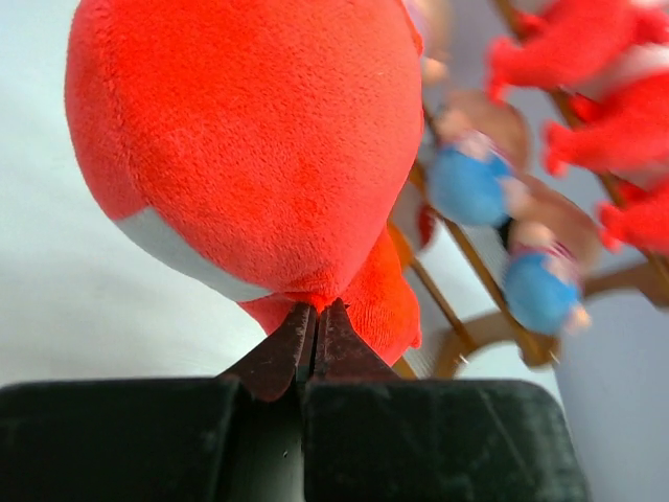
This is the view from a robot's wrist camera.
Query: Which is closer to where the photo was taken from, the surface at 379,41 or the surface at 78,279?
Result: Going with the surface at 379,41.
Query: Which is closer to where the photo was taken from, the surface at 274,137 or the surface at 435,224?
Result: Going with the surface at 274,137.
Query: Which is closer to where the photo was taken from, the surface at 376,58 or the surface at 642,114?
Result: Going with the surface at 376,58.
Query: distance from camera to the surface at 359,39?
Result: Around 10.8 centimeters.
